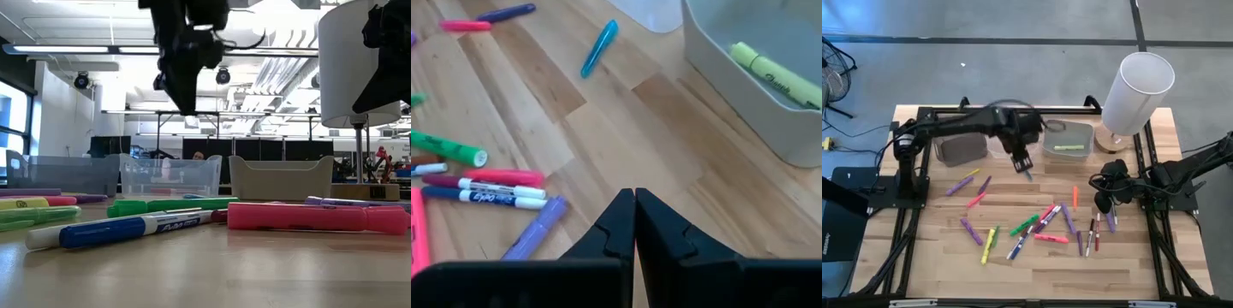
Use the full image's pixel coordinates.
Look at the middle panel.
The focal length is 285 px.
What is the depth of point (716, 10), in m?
0.294
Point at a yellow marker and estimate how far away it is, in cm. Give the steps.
Location: (792, 80)
Edges: (785, 94), (796, 75)
Size in the image = √((796 - 785)² + (94 - 75)²) = 22 px
Physical size ≈ 1.9 cm
Depth = focal length × physical size / size in the image = 285 × 1.9 / 22 = 24.6 cm
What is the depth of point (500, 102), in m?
0.330
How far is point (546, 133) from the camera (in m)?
0.296
